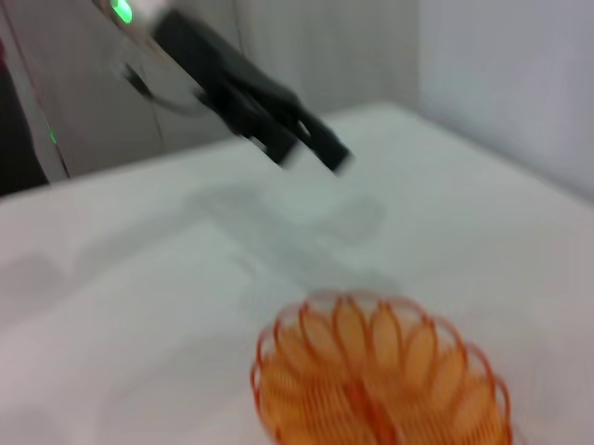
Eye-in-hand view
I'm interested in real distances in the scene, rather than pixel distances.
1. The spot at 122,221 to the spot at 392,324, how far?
38.7 centimetres.
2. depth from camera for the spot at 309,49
137.9 centimetres.
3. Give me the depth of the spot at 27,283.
56.6 centimetres.
